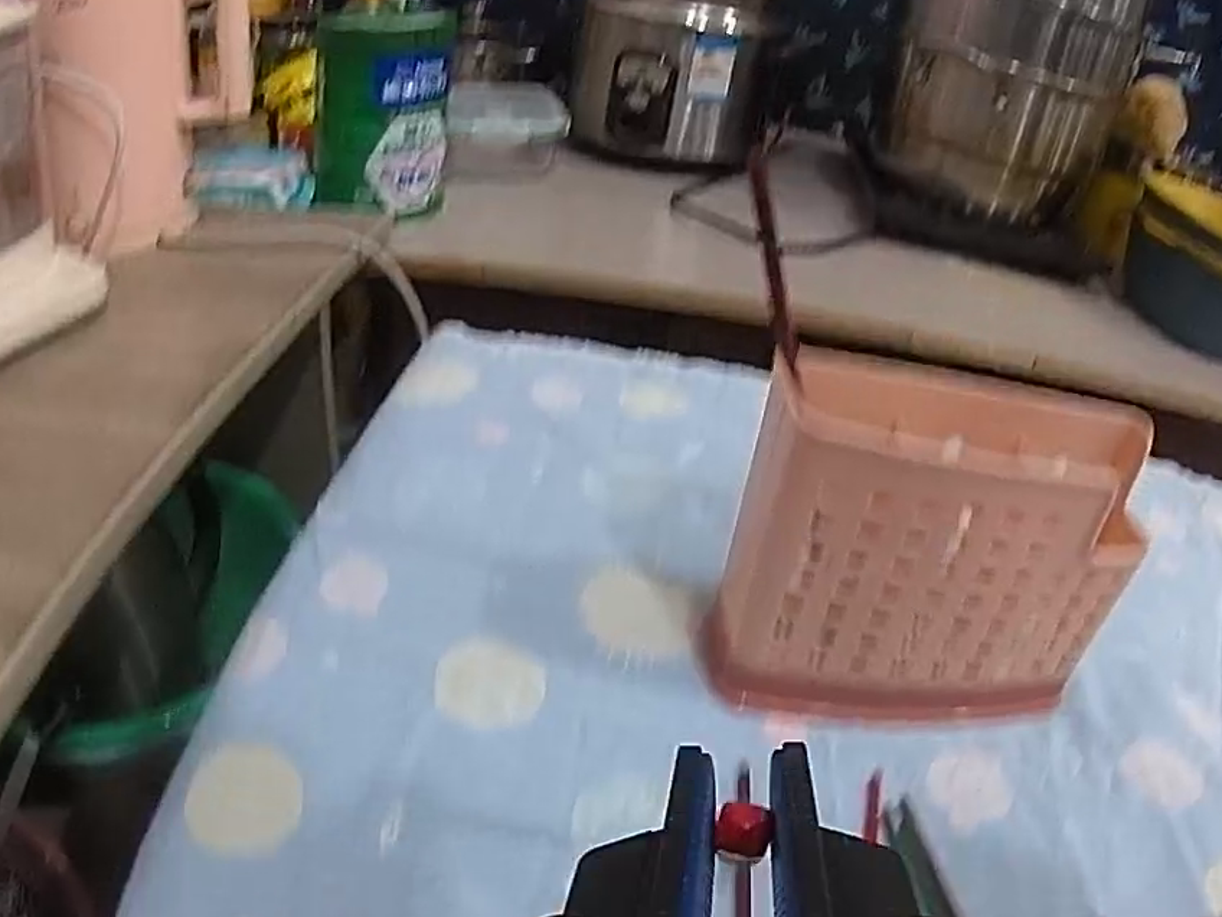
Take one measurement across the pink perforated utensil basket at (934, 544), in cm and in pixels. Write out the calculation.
True size ≈ 15.8 cm
Edges: (900, 720), (965, 377)
Size in pixels = √((965 - 900)² + (720 - 377)²) = 349 px
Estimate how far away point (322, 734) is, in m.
0.330
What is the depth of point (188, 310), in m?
0.494
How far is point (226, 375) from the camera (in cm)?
44.2
